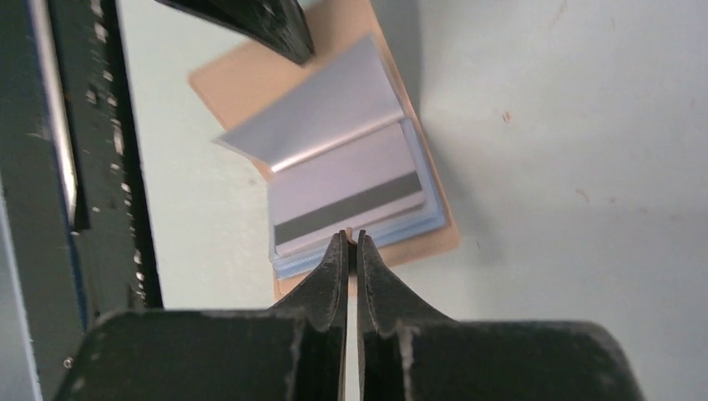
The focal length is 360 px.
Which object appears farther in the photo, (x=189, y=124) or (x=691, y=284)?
(x=189, y=124)

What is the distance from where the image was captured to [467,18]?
0.198 metres

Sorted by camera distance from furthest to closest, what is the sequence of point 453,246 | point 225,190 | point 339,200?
1. point 225,190
2. point 339,200
3. point 453,246

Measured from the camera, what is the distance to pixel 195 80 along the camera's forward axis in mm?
197

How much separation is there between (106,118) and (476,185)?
10.31 inches

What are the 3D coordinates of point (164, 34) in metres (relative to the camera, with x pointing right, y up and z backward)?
(-0.132, 0.113, -0.244)

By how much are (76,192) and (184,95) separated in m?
0.120

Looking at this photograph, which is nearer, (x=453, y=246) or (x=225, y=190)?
(x=453, y=246)

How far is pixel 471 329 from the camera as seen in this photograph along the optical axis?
0.106ft

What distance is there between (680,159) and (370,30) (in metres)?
0.172

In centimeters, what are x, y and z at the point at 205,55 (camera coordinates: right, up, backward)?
(-10.1, 9.6, -23.8)

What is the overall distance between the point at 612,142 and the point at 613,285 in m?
0.078

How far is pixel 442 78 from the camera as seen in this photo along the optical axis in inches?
8.05

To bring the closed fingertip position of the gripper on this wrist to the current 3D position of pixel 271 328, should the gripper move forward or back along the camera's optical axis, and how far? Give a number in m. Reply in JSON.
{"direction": "back", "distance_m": 0.117}

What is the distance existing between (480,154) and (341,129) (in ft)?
0.267

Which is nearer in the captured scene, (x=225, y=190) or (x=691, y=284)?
(x=691, y=284)

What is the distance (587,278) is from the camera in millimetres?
198

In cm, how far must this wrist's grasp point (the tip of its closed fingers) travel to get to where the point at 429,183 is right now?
5.1

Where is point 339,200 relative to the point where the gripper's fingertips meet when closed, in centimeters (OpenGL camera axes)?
(-0.8, 1.7, -4.2)

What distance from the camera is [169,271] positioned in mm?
264

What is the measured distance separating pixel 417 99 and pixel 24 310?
35.5 centimetres

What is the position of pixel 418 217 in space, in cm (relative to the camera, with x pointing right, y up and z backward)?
(2.9, -0.8, -16.9)

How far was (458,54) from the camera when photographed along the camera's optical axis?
0.201m

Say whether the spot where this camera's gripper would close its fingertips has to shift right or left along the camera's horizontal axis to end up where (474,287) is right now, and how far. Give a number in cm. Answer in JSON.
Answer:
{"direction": "right", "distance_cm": 7.1}

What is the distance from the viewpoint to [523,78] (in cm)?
19.5

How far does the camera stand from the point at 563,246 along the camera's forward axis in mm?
199

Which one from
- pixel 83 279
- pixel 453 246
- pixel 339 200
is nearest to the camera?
pixel 453 246
